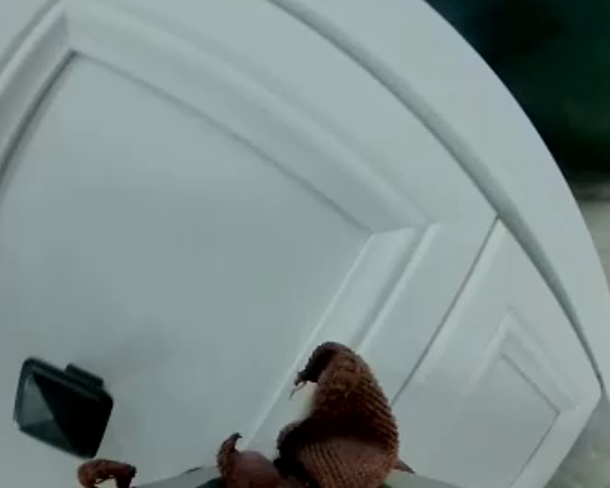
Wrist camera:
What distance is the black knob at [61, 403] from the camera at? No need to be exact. 58 millimeters
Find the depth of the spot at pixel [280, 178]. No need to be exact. 95 millimeters
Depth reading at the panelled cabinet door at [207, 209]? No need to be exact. 87 millimeters
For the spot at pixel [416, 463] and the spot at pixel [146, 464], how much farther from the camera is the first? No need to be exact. 35 millimeters
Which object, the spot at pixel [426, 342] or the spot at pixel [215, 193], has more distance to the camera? The spot at pixel [426, 342]
